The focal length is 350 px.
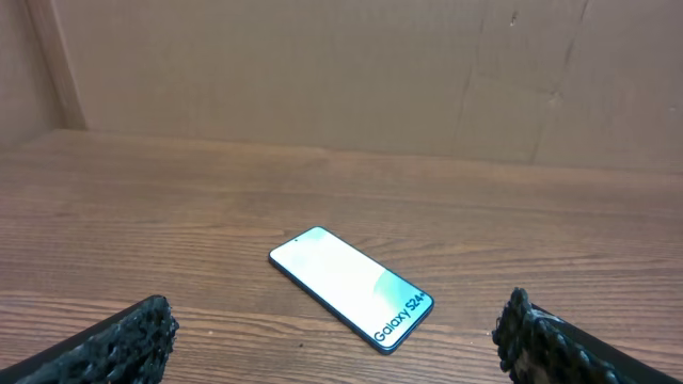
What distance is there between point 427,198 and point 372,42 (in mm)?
262

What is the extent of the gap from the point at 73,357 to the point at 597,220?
566 millimetres

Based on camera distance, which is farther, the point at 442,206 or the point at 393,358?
the point at 442,206

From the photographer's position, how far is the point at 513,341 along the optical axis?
0.302 ft

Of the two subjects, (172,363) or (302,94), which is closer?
(172,363)

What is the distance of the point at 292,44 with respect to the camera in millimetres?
553

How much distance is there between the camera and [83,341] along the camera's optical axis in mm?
66

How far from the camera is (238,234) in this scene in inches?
15.66

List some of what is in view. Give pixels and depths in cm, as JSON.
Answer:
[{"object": "brown cardboard wall", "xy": [321, 75], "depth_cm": 57.4}]

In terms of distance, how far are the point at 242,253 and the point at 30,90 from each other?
0.544m

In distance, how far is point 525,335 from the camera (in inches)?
3.33

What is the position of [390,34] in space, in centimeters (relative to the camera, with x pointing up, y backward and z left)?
(24.7, -53.9, -7.4)

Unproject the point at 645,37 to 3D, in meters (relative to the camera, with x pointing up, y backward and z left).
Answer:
(0.236, -0.524, -0.462)

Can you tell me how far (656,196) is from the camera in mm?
537

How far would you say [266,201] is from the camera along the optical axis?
0.464m

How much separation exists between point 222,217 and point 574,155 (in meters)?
0.603

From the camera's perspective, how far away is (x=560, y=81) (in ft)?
1.836

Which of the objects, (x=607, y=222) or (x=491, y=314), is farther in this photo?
(x=607, y=222)
